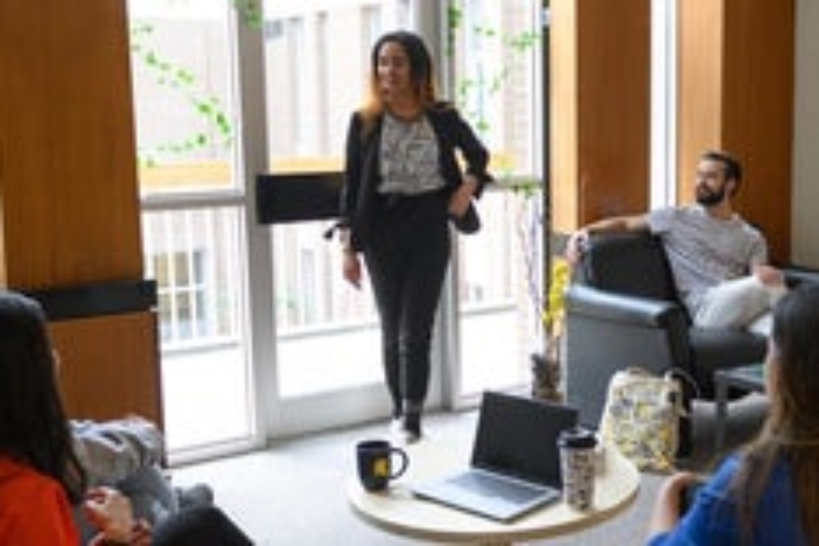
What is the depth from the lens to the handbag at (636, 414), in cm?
387.9
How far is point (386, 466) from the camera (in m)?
2.680
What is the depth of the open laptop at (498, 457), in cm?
269.3
